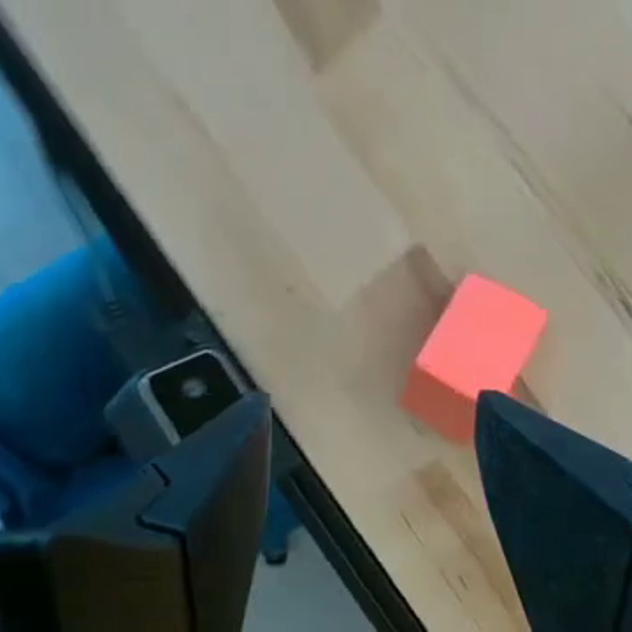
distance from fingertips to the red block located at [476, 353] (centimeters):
8
